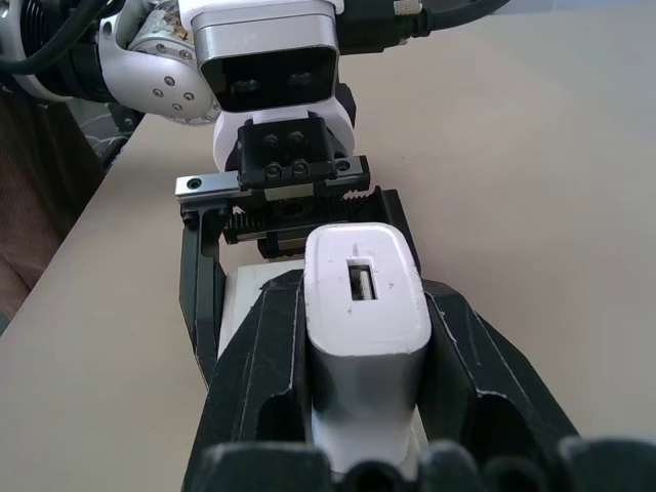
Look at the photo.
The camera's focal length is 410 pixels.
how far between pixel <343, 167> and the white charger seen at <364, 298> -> 0.088 m.
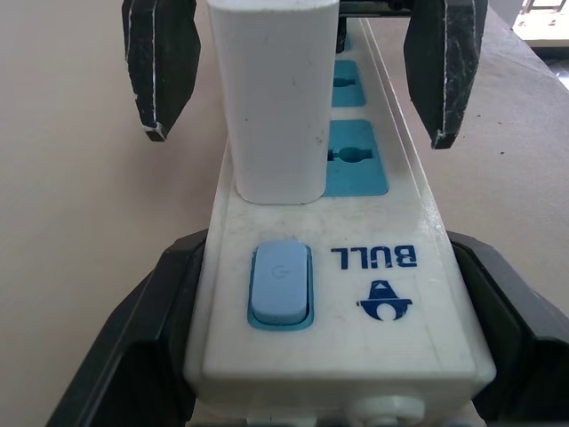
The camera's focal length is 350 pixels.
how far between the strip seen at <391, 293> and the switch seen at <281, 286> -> 0.023 m.
